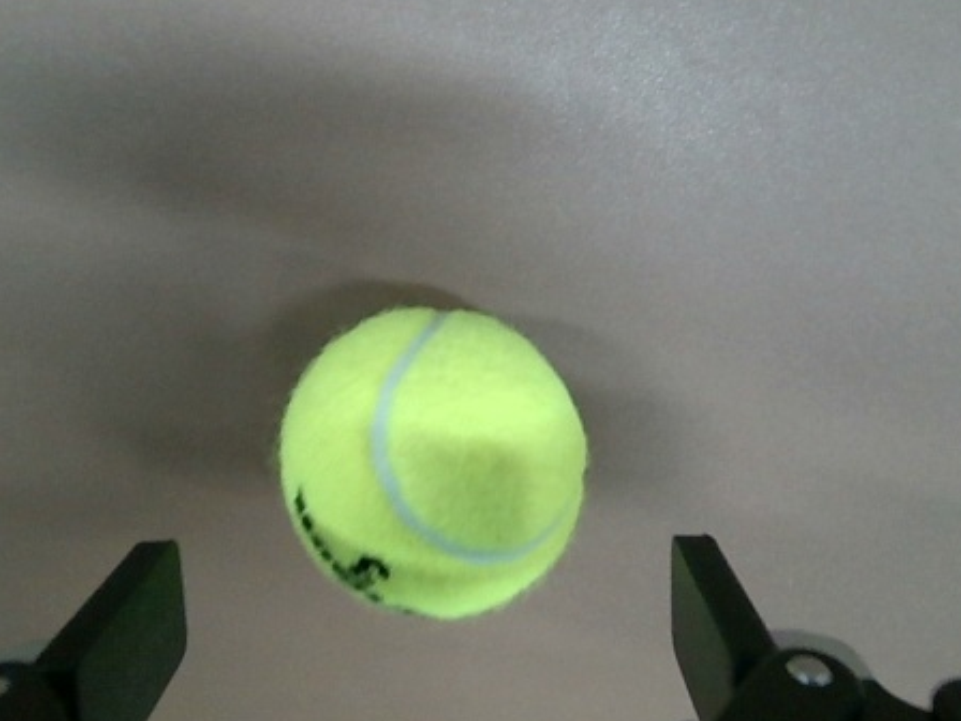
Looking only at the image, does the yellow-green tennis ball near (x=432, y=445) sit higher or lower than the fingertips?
Higher.
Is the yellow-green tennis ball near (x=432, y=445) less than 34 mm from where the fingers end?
Yes.
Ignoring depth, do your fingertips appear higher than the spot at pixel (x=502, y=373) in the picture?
No.
